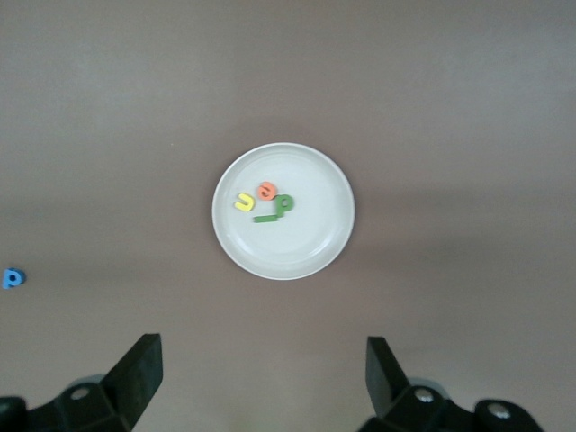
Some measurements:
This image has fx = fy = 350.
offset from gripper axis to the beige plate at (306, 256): 38 millimeters right, then 39 millimeters down
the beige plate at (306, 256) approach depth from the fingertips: 356 millimeters
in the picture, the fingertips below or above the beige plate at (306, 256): below
